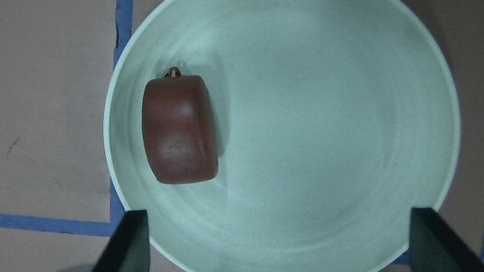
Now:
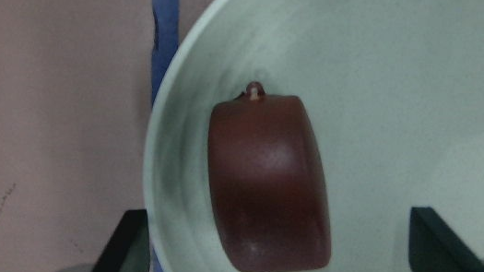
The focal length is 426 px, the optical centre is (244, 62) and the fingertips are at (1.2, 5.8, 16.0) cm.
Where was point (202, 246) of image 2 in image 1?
[141, 176]
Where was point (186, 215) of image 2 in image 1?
[131, 153]
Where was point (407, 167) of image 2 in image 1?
[272, 125]
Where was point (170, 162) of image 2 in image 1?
[120, 117]
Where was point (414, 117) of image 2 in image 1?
[274, 92]
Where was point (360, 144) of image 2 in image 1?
[242, 109]
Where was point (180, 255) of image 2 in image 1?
[125, 178]
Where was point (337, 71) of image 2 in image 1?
[227, 63]
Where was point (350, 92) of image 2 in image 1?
[235, 76]
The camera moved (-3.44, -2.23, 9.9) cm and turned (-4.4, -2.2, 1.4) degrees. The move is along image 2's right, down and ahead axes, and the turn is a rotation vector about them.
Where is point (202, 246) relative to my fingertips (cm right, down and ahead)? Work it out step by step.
Same point in image 1: (141, 176)
Lens distortion: small
Corrected for the turn = (141, 176) rotated by (4.4, 2.2, -1.4) degrees = (162, 143)
Disparity in y = 143 - 246 = -103 px
Pixels from centre = 143 - 62 = 81 px
Depth = (focal length × move down - pixels from centre × move ahead) / disparity = (426 × (-2.23) - 81 × 9.9) / (-103) = (-949.98 - 801.9) / (-103) = -1751.88 / (-103) = 17.0 cm
Right of the camera = (x - centre x) × depth / focal length = (202 - 244) × 17.0 / 426 = -1.7 cm
Down from the camera = (y - centre y) × depth / focal length = (246 - 62) × 17.0 / 426 = 7.3 cm
Offset = (right, down, depth) - fingertips = (-1.7, 7.3, 17.0) - (1.2, 5.8, 16.0) = (-2.9, 1.5, 1.0) cm
Is that point where the fingertips would close? maybe
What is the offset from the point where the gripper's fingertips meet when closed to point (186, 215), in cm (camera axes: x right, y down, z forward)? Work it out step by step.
Same point in image 1: (131, 153)
Lens distortion: small
Corrected for the turn = (131, 153) rotated by (4.4, 2.2, -1.4) degrees = (152, 121)
Disparity in y = 121 - 215 = -94 px
Pixels from centre = 121 - 62 = 59 px
Depth = (focal length × move down - pixels from centre × move ahead) / disparity = (426 × (-2.23) - 59 × 9.9) / (-94) = (-949.98 - 584.1) / (-94) = -1534.08 / (-94) = 16.3 cm
Right of the camera = (x - centre x) × depth / focal length = (186 - 244) × 16.3 / 426 = -2.2 cm
Down from the camera = (y - centre y) × depth / focal length = (215 - 62) × 16.3 / 426 = 5.9 cm
Offset = (right, down, depth) - fingertips = (-2.2, 5.9, 16.3) - (1.2, 5.8, 16.0) = (-3.4, 0.1, 0.3) cm
Is that point where the fingertips would close? maybe
